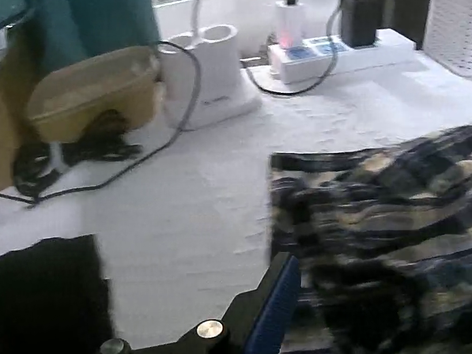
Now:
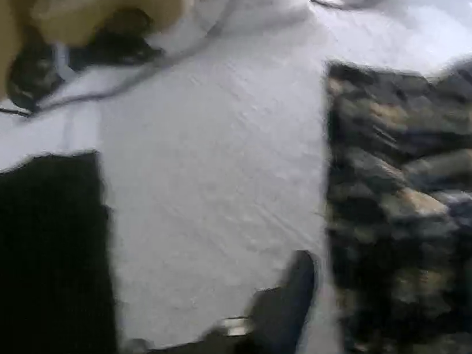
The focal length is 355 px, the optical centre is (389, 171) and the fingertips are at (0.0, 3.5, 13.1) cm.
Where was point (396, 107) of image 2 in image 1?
[330, 188]
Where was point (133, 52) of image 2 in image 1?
[116, 149]
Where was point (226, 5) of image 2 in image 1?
[188, 105]
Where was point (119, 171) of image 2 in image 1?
[113, 251]
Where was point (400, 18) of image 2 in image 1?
[340, 99]
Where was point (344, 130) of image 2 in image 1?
[286, 211]
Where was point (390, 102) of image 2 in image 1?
[324, 185]
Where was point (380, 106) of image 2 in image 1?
[315, 189]
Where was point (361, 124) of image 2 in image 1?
[300, 206]
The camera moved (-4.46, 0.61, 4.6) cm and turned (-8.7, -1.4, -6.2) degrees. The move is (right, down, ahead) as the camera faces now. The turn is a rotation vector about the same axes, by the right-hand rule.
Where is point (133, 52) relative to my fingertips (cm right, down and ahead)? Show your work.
In image 1: (116, 149)
Lens distortion: too large to triangulate
Depth by eye: about 22.3 cm
Right of the camera: about -20.8 cm
Down from the camera: about -9.7 cm
Offset = (right, down, depth) - fingertips = (-20.8, -9.7, 22.3) - (0.0, 3.5, 13.1) = (-20.8, -13.2, 9.2) cm
Between the fingers? no
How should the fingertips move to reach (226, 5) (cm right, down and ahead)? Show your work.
In image 1: (188, 105)
Lens distortion: too large to triangulate
Depth by eye: about 26.6 cm
Right of the camera: about -14.4 cm
Down from the camera: about -14.7 cm
Offset = (right, down, depth) - fingertips = (-14.4, -14.7, 26.6) - (0.0, 3.5, 13.1) = (-14.4, -18.2, 13.5) cm
Between the fingers? no
